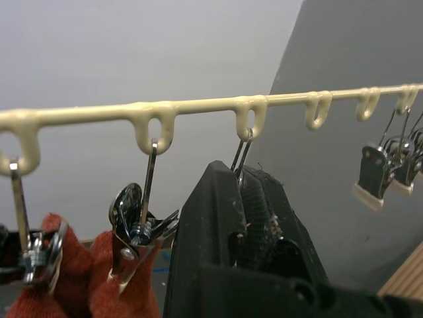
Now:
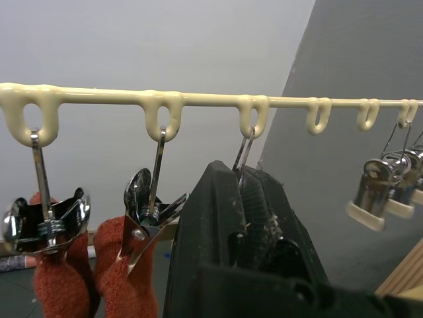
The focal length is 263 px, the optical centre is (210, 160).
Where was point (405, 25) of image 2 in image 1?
[372, 49]
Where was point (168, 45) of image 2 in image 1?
[138, 60]
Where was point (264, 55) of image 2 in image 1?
[238, 73]
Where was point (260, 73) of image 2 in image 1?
[234, 91]
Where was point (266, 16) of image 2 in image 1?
[239, 36]
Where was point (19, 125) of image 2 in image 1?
moved
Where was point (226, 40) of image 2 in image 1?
[199, 58]
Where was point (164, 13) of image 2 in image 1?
[133, 28]
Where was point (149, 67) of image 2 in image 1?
[117, 83]
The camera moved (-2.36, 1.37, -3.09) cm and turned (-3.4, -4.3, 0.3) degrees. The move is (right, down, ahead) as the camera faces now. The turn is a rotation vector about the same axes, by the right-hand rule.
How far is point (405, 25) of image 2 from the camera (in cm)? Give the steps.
In image 1: (372, 49)
Lens distortion: too large to triangulate
Depth ≈ 58.4 cm
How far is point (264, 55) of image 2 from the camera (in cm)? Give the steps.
In image 1: (238, 73)
Lens distortion: small
With the camera's turn undone = (238, 73) rotated by (3.4, 4.3, -0.3) degrees = (258, 54)
Shift in x = 258 − 264 = -6 px, too small to triangulate
Depth ≈ 79.4 cm
